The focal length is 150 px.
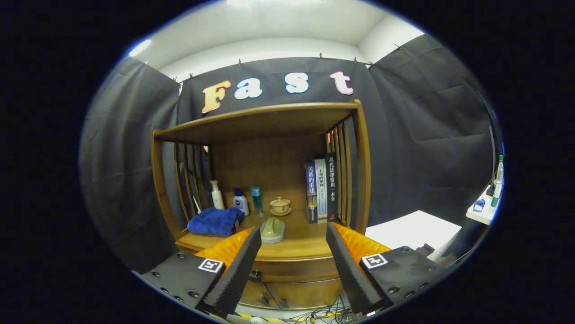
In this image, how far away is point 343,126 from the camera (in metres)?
0.381

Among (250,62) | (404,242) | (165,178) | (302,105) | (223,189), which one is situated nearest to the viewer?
(302,105)

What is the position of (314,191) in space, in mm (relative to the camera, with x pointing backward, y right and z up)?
(-471, 74, -90)

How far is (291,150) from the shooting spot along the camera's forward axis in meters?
0.631

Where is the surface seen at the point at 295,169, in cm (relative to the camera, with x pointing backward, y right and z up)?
(-63.6, 1.4, -0.9)

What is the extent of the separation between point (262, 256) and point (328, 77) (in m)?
1.371

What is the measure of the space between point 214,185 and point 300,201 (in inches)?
15.36

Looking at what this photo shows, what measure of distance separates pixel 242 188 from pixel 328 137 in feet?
1.504

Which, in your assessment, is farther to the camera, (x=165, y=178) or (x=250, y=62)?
(x=250, y=62)

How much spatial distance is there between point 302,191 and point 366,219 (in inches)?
15.02

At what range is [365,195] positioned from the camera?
0.275 metres

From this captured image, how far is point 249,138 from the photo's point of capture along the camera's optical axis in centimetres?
57.9

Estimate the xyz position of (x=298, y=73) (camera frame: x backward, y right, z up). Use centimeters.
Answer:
(-97.6, 5.7, 89.7)

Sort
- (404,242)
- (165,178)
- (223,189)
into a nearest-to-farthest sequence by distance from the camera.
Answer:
(404,242), (223,189), (165,178)

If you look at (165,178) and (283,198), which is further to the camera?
(165,178)

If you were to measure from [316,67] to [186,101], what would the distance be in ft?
4.068

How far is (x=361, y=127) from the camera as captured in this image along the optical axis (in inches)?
10.97

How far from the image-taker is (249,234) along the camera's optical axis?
118mm

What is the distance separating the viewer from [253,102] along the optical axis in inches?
38.27

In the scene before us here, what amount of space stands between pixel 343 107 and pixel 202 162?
0.584 meters

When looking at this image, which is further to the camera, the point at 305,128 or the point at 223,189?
the point at 223,189

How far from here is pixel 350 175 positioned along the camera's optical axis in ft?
1.246

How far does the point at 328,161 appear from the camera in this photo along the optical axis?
461 mm
